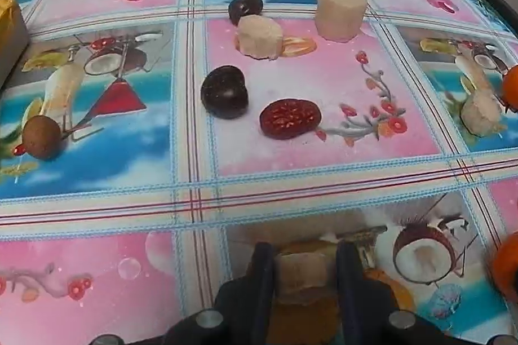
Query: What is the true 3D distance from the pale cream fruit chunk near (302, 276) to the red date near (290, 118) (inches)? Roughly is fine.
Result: That's roughly 3 inches.
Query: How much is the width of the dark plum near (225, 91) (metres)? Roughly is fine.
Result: Looks like 0.02 metres.
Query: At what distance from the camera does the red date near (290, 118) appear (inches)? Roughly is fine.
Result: That's 6 inches.
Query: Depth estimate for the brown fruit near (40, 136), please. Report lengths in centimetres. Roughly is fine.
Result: Roughly 13 centimetres from the viewpoint.
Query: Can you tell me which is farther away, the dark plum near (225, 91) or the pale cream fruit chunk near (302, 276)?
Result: The dark plum, by depth.
